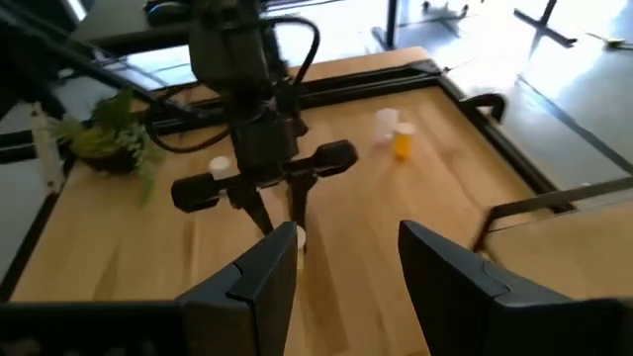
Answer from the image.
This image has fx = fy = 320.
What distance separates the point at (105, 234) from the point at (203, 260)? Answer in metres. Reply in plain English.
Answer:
The distance separating the point at (105, 234) and the point at (203, 260) is roughly 0.165 m.
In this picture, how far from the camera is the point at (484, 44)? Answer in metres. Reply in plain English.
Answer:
The camera depth at the point at (484, 44) is 2.621 m.
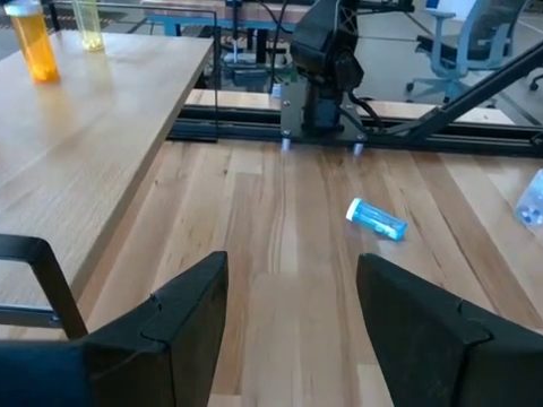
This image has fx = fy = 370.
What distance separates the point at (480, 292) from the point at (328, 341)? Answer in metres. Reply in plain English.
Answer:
The distance separating the point at (480, 292) and the point at (328, 341) is roughly 0.163 m.
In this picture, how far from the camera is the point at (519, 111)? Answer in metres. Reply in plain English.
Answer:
The camera depth at the point at (519, 111) is 2.940 m.
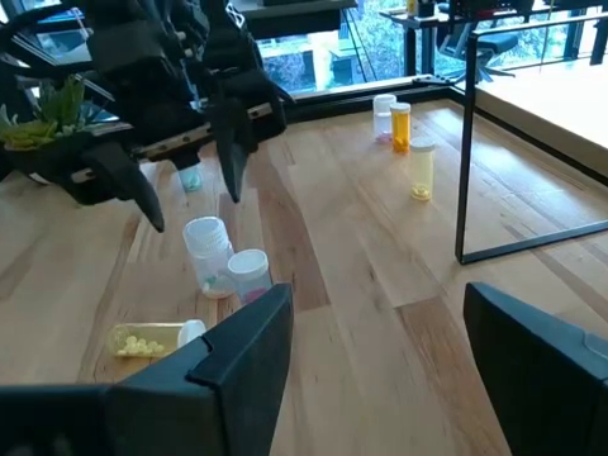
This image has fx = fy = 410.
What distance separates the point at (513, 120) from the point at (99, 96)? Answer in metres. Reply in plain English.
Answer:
The distance separating the point at (513, 120) and the point at (99, 96) is roughly 0.613 m.
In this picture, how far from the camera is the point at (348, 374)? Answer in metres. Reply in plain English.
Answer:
The camera depth at the point at (348, 374) is 0.263 m.
